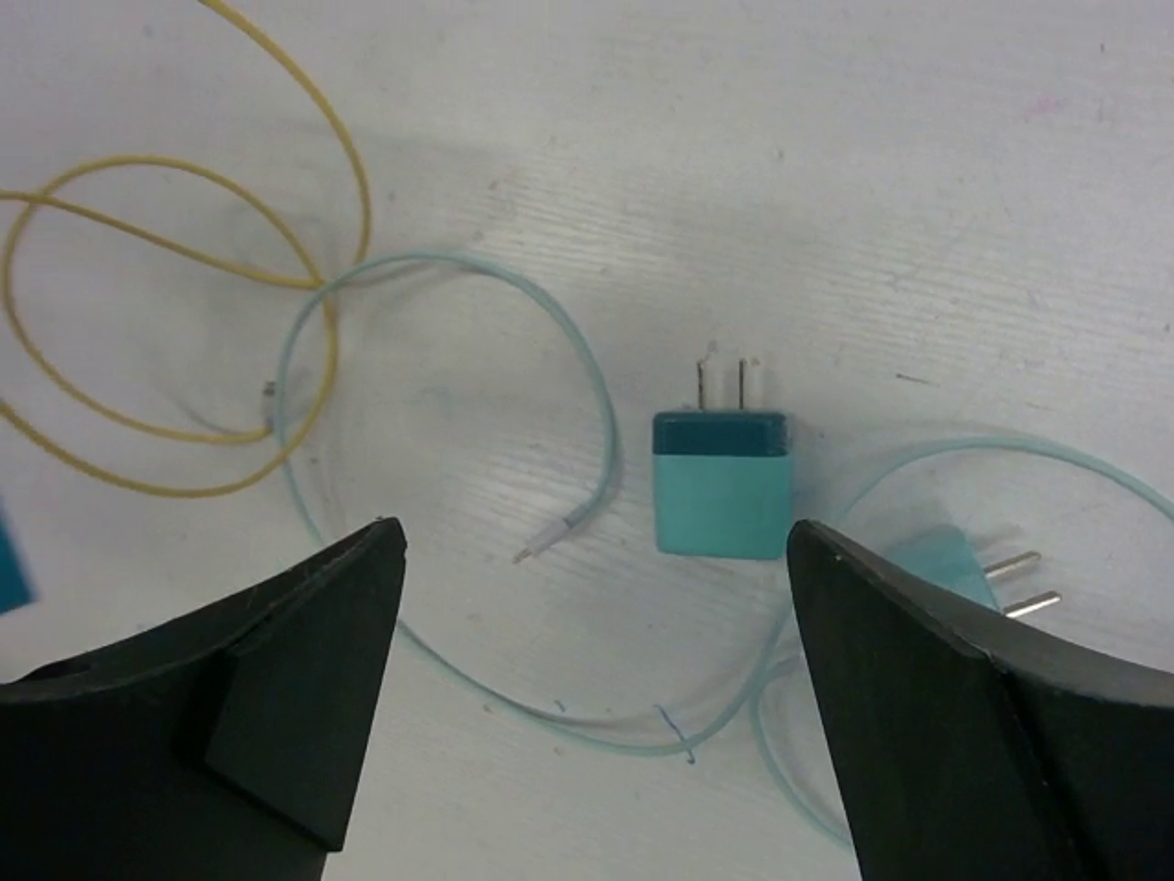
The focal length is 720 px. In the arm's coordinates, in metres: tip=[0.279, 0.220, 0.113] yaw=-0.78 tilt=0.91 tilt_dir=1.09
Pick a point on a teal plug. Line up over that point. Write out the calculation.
Teal plug: at (719, 459)
Going straight down, the gripper lands at: (684, 505)
Offset right in the image: about 0.011 m
Offset up in the image: about 0.015 m
Image right, in the arm's axes = (cos(yaw), sin(yaw)) = (cos(-0.78), sin(-0.78)) = (0.711, -0.703)
Image up, in the arm's axes = (-sin(yaw), cos(yaw)) = (0.703, 0.711)
Move = offset right * image right + offset up * image up = 0.011 * (0.711, -0.703) + 0.015 * (0.703, 0.711) = (0.018, 0.003) m
New position = tip + move = (0.279, 0.220) + (0.018, 0.003) = (0.297, 0.223) m
Length of the move = sqrt(0.018^2 + 0.003^2) = 0.018 m
Lined up before moving (within 0.02 m)? 0.018 < 0.02, so yes
